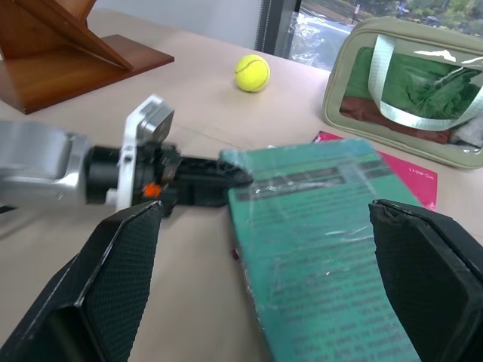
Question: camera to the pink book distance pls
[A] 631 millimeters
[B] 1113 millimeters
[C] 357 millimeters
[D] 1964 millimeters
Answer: [C] 357 millimeters

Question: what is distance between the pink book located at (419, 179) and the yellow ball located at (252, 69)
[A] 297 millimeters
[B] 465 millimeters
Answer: [A] 297 millimeters

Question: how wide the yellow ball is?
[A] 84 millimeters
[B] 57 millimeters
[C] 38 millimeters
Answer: [B] 57 millimeters

